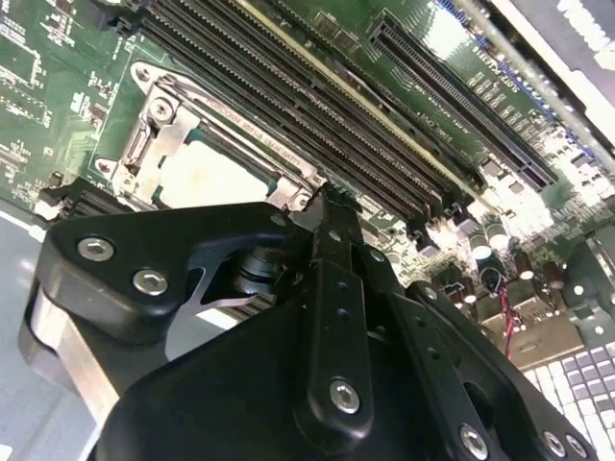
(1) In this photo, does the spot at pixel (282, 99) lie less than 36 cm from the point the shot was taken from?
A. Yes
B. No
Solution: A. Yes
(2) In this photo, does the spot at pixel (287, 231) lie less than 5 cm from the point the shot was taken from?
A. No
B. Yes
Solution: A. No
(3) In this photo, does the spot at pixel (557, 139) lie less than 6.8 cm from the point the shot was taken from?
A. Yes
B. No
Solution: B. No
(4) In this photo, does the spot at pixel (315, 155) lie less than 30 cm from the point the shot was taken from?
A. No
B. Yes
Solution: B. Yes
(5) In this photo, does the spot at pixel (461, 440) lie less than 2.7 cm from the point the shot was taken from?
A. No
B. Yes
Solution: A. No
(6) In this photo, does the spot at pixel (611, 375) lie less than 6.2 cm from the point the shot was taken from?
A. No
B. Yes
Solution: A. No
